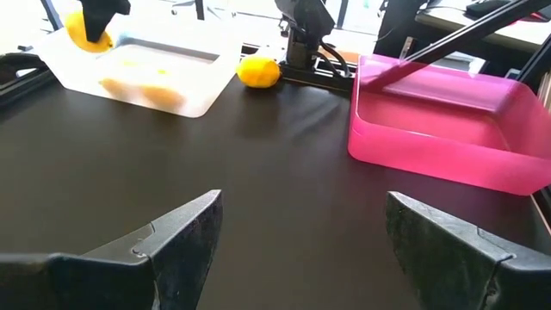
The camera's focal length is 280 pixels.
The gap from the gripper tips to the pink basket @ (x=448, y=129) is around 16.4in.
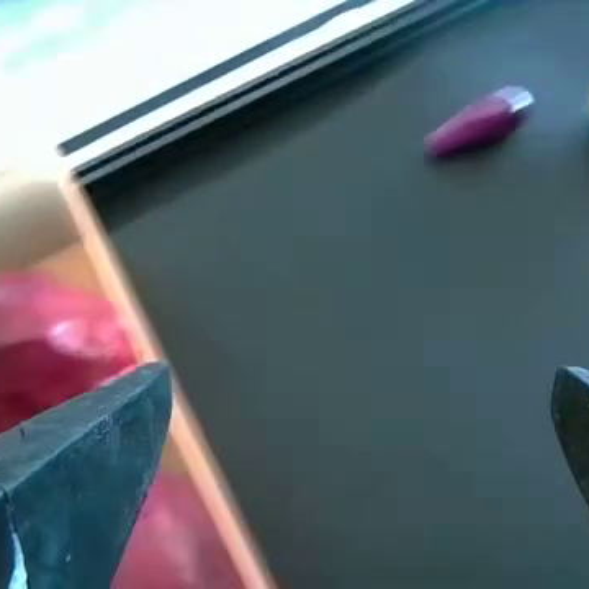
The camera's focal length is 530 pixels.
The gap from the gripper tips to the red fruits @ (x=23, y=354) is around 6.4in.
